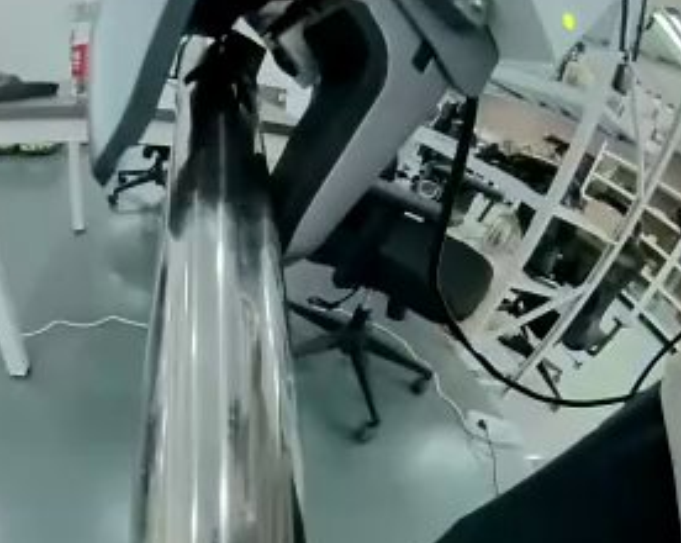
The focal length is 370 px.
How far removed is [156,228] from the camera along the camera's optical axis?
190.8 centimetres

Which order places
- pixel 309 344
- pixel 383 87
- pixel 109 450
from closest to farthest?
1. pixel 383 87
2. pixel 109 450
3. pixel 309 344

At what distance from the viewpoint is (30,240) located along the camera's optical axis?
1480 millimetres

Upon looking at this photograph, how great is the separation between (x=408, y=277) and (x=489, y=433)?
79.5 centimetres

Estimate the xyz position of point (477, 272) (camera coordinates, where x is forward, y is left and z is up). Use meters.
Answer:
(1.197, -0.412, 0.007)

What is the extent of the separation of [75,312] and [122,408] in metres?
0.522

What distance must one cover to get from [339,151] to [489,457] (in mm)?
1407

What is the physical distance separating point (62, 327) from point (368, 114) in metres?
1.342

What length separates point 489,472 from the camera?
46.49 inches

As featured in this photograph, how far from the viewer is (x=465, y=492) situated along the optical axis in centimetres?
106.6

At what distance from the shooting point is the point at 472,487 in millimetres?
1094

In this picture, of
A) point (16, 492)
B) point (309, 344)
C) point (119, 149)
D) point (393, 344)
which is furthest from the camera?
point (393, 344)

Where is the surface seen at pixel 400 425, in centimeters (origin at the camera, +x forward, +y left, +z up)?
(120.8, -22.1, -49.4)

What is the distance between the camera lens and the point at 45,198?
1.934m

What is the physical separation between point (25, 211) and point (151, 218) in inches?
30.50

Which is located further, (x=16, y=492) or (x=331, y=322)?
(x=331, y=322)

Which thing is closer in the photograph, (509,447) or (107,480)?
(107,480)

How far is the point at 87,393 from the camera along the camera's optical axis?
85.7 centimetres

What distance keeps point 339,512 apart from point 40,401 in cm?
90.5

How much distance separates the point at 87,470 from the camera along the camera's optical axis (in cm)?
66.2

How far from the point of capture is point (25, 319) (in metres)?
1.016

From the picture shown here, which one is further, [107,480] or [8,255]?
[8,255]

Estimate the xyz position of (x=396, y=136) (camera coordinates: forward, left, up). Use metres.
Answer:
(0.135, -0.020, 0.045)
